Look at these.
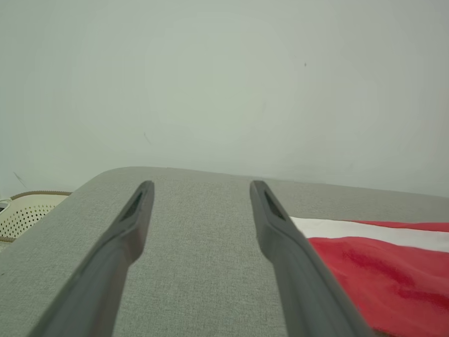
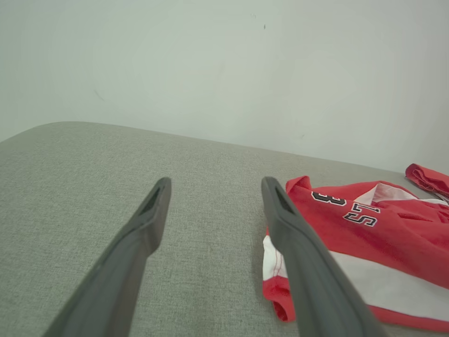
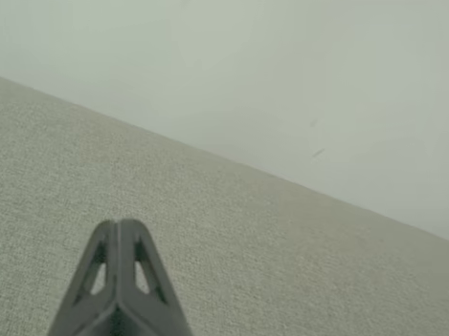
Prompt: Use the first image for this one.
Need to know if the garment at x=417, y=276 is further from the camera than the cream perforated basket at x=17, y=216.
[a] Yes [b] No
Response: b

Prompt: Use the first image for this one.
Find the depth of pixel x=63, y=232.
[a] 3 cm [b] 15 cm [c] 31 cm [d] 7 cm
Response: c

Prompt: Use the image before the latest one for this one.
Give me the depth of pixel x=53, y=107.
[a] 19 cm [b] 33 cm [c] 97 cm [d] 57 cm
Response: d

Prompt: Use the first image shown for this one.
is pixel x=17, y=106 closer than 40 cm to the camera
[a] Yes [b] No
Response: b

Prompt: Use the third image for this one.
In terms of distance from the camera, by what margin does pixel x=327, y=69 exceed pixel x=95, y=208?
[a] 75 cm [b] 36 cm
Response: b

